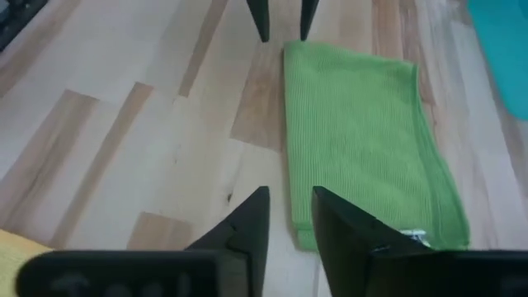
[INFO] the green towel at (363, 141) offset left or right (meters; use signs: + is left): -0.085
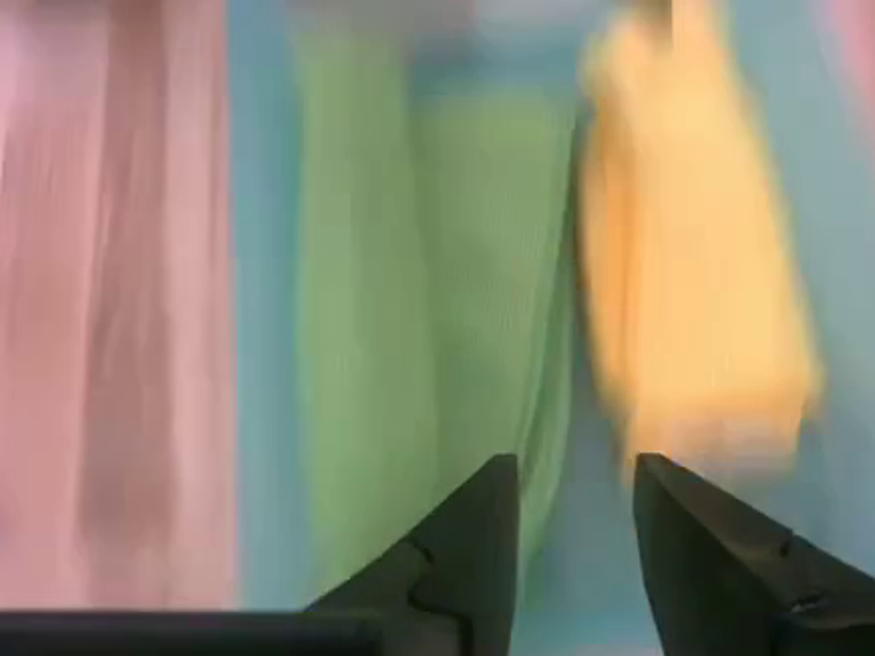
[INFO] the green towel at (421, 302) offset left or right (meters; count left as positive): 0.042
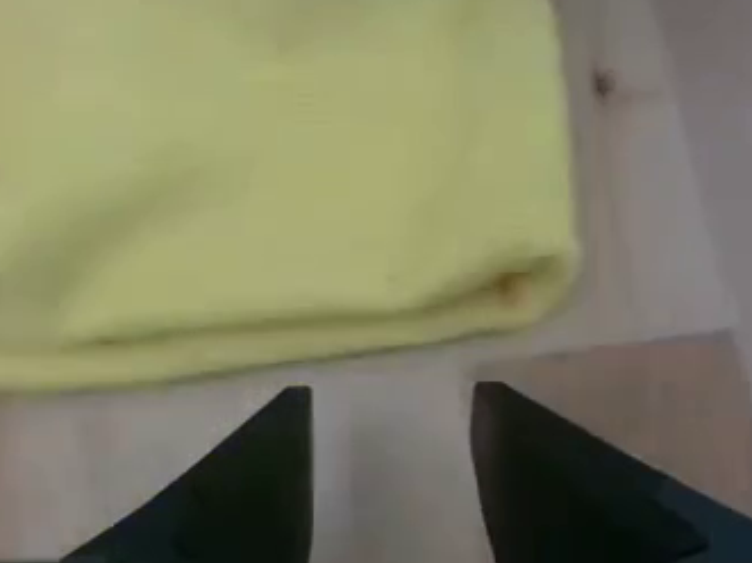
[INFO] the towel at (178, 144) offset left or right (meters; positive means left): 0.036
